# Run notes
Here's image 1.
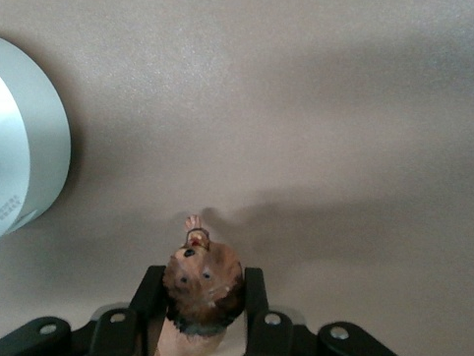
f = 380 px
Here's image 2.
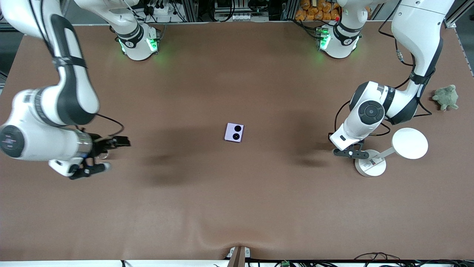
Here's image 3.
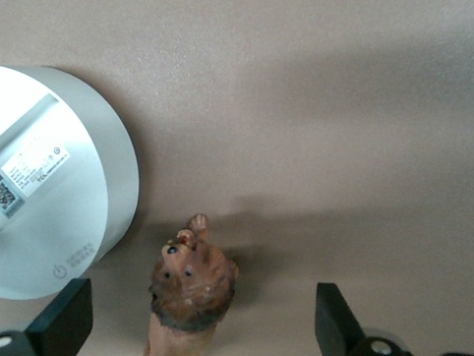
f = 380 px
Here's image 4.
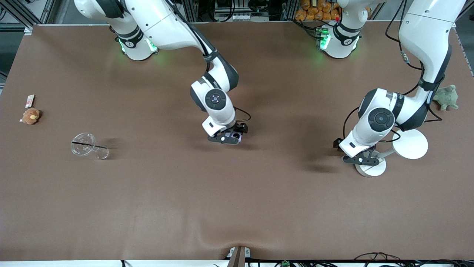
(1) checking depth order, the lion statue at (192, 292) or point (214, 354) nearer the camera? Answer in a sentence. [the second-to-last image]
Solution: The lion statue at (192, 292) is nearer the lens.
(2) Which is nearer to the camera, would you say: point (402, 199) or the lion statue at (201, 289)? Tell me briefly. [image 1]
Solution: The lion statue at (201, 289), I think.
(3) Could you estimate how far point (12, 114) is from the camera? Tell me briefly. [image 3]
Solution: About 0.171 m.
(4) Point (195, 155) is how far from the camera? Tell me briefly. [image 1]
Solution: 0.204 m.
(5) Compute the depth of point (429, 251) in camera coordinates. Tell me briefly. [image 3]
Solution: Roughly 0.192 m from the viewpoint.
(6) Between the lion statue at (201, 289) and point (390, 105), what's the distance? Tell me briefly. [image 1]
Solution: ~0.126 m
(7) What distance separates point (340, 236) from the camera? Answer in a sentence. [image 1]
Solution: Point (340, 236) sits about 0.206 m away.
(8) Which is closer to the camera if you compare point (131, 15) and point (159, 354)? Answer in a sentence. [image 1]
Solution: Pretty sure it's point (159, 354).
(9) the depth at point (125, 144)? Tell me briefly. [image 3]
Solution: 0.193 m.
